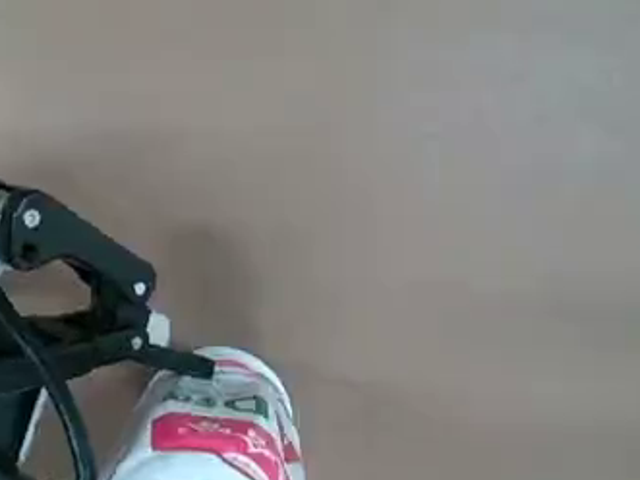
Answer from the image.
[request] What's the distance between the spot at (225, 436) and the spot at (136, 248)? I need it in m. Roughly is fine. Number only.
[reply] 0.16
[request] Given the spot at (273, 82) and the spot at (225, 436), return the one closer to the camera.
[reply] spot at (225, 436)
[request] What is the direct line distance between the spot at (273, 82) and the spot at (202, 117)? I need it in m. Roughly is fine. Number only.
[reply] 0.04
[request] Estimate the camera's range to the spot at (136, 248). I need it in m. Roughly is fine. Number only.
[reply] 0.33
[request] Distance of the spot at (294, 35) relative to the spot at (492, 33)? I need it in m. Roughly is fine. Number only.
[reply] 0.09
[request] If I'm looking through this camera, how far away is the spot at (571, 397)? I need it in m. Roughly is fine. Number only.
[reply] 0.36
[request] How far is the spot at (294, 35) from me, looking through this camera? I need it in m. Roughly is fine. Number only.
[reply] 0.34
